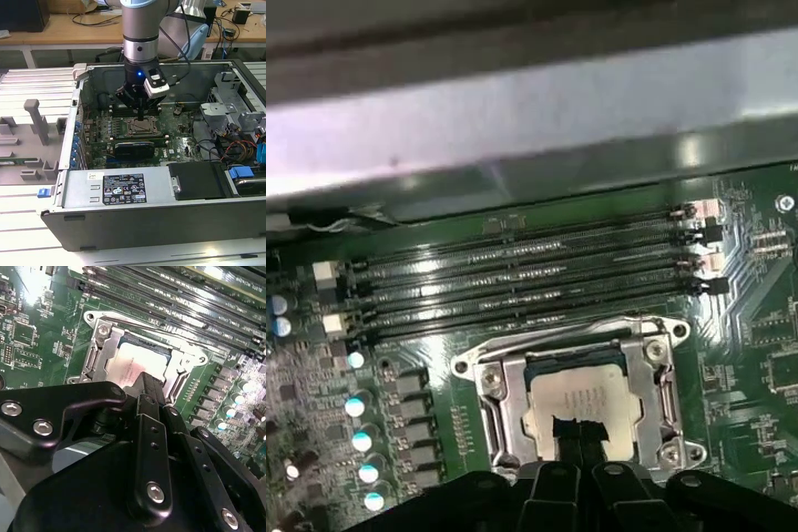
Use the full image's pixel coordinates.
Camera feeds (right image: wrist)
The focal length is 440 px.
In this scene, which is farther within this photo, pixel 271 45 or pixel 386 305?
pixel 386 305

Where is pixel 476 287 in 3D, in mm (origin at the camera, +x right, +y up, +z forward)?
(-24, -9, 188)

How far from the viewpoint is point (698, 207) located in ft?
0.553

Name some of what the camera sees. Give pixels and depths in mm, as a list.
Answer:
- cpu (581, 403): 183 mm

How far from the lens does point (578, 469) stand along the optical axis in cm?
11.4

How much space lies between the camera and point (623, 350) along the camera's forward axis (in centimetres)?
18.3

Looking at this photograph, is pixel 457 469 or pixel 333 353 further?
pixel 457 469

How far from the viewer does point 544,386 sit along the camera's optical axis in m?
0.183

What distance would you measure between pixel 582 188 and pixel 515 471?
0.123m

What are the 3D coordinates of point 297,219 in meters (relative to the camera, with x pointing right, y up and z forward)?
(-0.080, 0.016, 0.153)

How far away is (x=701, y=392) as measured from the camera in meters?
0.190

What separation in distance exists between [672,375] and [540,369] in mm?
57

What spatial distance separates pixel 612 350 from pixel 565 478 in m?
0.082

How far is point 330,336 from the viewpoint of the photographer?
17.4 cm

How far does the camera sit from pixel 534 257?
7.34 inches

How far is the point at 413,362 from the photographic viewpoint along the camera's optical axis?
192 millimetres

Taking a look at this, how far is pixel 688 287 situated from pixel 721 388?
0.049 m

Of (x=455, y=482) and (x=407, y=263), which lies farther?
(x=407, y=263)
